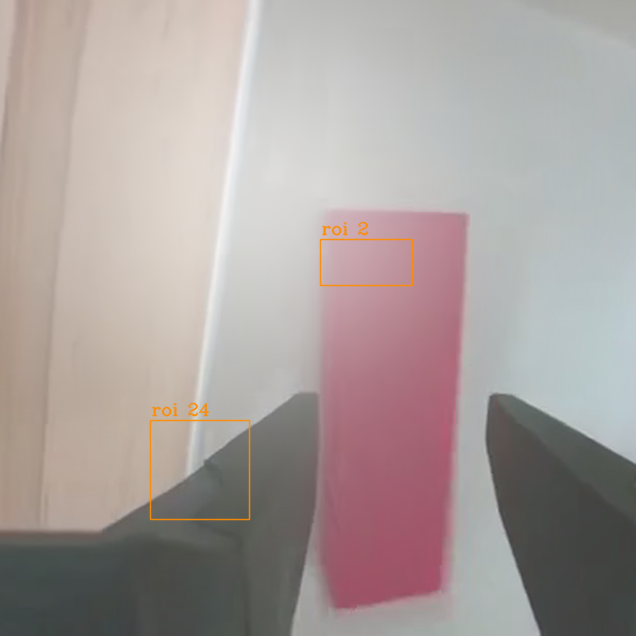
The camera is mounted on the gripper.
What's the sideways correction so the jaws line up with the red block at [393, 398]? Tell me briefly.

0.3 centimetres left or so.

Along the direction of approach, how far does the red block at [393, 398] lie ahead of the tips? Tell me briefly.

1.1 centimetres forward.

